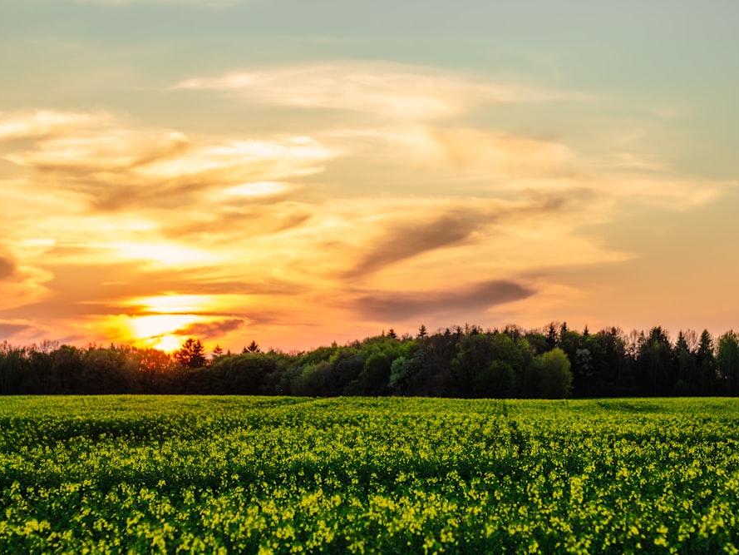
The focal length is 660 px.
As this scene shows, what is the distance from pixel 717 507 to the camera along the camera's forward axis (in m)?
18.0

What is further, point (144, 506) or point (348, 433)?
point (348, 433)

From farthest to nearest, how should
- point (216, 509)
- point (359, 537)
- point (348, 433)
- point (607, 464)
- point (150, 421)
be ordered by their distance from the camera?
point (150, 421) → point (348, 433) → point (607, 464) → point (216, 509) → point (359, 537)

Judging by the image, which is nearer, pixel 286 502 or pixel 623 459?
pixel 286 502

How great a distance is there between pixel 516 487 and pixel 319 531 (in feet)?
32.3

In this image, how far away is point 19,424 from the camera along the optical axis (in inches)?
1733

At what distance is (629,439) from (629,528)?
1994 centimetres

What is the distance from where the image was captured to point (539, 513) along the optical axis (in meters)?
17.1

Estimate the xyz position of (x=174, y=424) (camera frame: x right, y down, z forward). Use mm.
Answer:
(-12857, 9761, 43690)

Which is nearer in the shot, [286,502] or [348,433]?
[286,502]

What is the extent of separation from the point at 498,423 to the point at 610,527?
23.0 meters

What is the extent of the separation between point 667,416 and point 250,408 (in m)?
33.0

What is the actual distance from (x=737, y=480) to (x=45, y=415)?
44.0m

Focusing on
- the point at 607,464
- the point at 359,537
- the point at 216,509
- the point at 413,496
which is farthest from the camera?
the point at 607,464

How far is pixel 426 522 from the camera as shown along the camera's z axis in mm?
15903

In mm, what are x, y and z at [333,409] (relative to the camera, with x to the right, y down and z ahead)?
(-2795, 10408, 51522)

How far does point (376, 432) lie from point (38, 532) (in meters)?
20.4

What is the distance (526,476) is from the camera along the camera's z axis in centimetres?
2503

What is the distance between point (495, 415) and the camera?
1769 inches

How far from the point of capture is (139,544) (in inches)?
589

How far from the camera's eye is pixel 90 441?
1474 inches

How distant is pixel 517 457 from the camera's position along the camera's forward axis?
27.0 m

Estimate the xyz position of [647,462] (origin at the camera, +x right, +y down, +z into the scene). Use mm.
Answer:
(11326, 7520, 26348)
